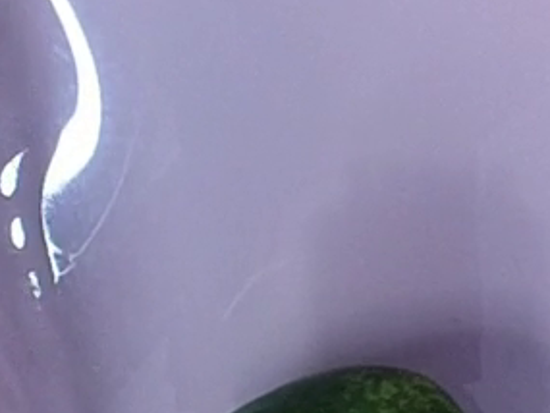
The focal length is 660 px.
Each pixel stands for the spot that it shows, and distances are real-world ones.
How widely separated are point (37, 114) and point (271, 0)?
0.038 meters

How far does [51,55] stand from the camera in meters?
0.091

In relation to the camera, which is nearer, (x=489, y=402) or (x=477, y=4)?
(x=477, y=4)

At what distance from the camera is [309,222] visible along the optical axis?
9.7 centimetres

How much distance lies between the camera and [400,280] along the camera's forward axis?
100mm

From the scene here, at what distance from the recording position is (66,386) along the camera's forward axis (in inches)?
4.41

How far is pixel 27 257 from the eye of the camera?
103 mm

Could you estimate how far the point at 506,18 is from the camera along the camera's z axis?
0.084m

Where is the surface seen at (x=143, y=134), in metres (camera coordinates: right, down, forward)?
(-0.019, -0.010, 0.094)

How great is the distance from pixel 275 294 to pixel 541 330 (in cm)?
4.4

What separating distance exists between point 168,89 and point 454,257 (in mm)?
49

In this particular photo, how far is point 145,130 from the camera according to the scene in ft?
0.307

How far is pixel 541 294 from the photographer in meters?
0.099

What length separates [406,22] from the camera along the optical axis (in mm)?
85

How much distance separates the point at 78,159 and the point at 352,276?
0.045 meters

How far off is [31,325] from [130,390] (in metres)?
0.020

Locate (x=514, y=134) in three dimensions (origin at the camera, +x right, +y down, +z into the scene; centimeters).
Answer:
(3.4, -1.0, 9.0)

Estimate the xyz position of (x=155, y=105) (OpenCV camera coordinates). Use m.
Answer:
(-0.017, -0.014, 0.092)

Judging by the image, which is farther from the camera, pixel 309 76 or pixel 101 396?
pixel 101 396

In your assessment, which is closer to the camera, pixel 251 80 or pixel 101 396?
pixel 251 80

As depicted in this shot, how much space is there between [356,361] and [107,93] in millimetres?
57
